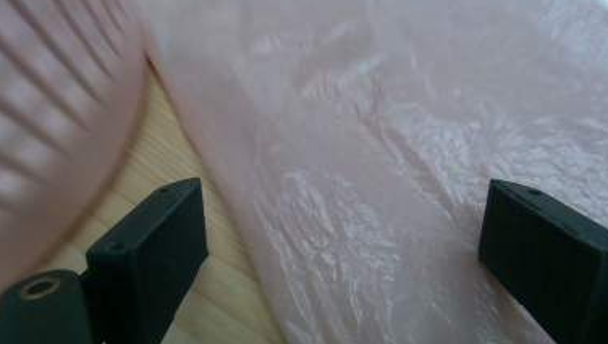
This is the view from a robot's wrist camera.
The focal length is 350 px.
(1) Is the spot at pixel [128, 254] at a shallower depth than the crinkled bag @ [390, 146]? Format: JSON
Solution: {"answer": true}
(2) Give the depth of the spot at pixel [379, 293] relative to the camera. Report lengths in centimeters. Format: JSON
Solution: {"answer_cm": 10.5}
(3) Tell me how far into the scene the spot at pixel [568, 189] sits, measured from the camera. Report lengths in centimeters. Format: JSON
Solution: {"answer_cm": 11.9}
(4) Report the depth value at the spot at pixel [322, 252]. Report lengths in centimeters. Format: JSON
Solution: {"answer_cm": 11.2}
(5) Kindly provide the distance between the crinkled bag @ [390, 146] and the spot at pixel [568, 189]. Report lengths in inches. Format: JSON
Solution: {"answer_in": 2.5}
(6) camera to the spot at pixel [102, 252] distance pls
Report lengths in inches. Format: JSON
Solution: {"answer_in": 2.5}
